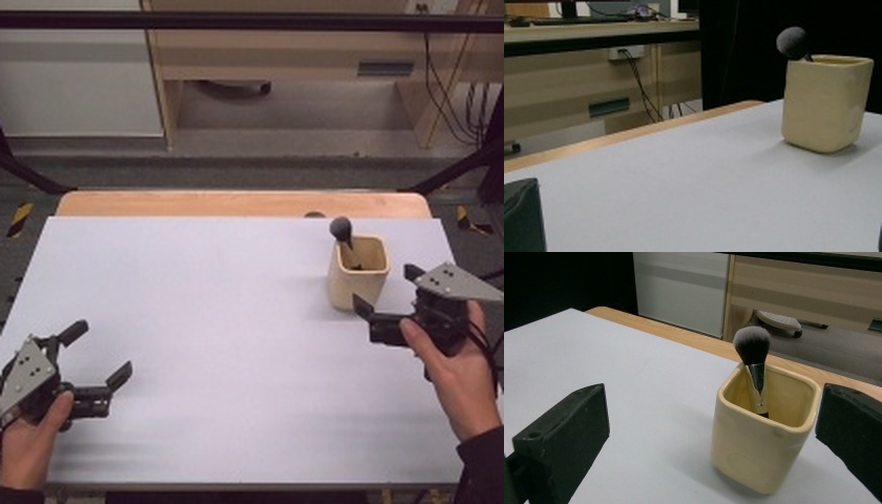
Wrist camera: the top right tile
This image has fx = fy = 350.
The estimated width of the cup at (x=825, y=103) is 95 mm.
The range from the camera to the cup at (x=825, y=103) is 404 mm.
